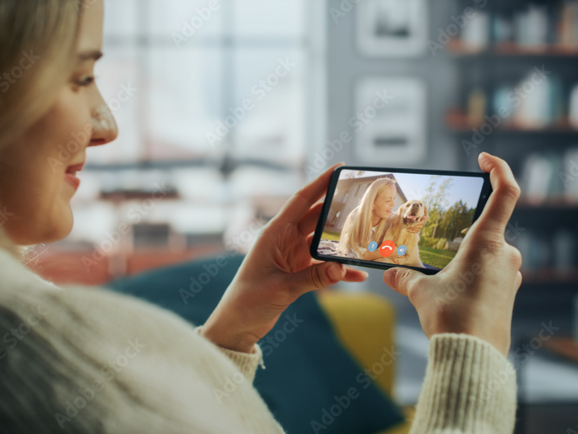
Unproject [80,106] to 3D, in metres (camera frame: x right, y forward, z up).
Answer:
(-0.14, 0.41, 0.08)

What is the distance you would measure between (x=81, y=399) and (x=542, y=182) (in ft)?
10.8

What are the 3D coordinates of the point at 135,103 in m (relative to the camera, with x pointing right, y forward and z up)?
(-1.04, 4.04, 0.77)

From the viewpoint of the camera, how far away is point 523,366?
5.43 feet

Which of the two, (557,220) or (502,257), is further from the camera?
(557,220)

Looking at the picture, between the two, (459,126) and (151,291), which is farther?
(459,126)

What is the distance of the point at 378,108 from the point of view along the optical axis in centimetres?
362

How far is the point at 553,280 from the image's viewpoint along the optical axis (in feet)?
10.9

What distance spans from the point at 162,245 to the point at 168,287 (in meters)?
2.66

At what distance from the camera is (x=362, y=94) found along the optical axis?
3.55 m

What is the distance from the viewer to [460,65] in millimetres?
3533

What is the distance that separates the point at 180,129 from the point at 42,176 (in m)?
3.73

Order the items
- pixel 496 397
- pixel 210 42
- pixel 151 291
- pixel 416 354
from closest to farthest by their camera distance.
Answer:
1. pixel 496 397
2. pixel 151 291
3. pixel 416 354
4. pixel 210 42

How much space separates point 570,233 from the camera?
3.37 metres

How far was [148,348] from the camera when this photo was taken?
34cm

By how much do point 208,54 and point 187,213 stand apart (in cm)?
109

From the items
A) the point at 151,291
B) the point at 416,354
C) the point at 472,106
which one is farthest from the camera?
the point at 472,106

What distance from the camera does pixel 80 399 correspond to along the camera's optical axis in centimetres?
32

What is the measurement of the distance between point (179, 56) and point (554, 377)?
3.00 meters

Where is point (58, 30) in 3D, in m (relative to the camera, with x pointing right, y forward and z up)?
(-0.14, 0.35, 0.11)

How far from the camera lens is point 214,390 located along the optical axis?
35 centimetres

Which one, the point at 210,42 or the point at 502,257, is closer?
the point at 502,257

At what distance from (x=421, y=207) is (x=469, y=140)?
128 inches
